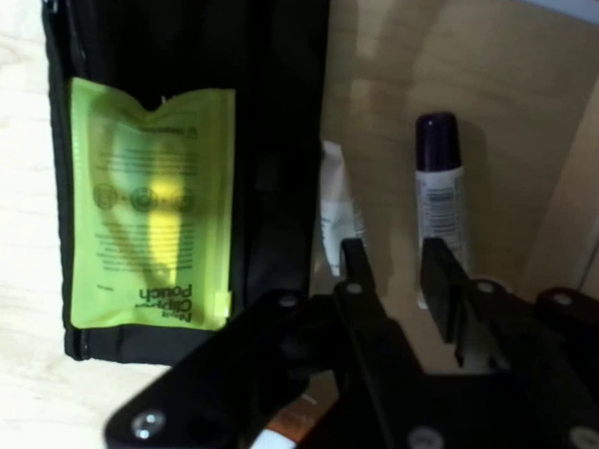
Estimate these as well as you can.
Q1. Which sits closer to the camera, the small white tube at (336, 199) or the pulled-out wooden drawer at (588, 166), in this frame? Reply in plain English.
A1. Between the small white tube at (336, 199) and the pulled-out wooden drawer at (588, 166), the one more in the foreground is the pulled-out wooden drawer.

Q2. Measure the dark purple cap at (437, 144) to the small white tube at (336, 199), straight line. Reply in plain English.
A2. A string stretched from the dark purple cap at (437, 144) to the small white tube at (336, 199) would measure 4.7 cm.

Q3. Tell me the distance between the yellow-green pouch at (153, 212) and the black case at (281, 174). Reply in plain English.
A3. Measured point to point, the yellow-green pouch at (153, 212) and the black case at (281, 174) are 5.2 cm apart.

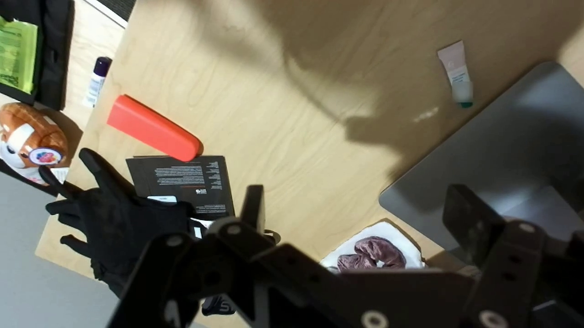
Q4. Which sits closer to the camera, the red case at (155, 128) or the white tray at (398, 235), in this frame? Reply in plain English.
A4. Between the red case at (155, 128) and the white tray at (398, 235), the one more in the foreground is the red case.

Q5. Measure the black glove at (132, 223) to the dark printed card at (182, 177), straight line. Reply in plain English.
A5. A string stretched from the black glove at (132, 223) to the dark printed card at (182, 177) would measure 10.0 cm.

Q6. Tell me the distance between the white tray at (398, 235) and the small pale tube at (456, 68). Reply in plain English.
A6. Measured point to point, the white tray at (398, 235) and the small pale tube at (456, 68) are 24.2 cm apart.

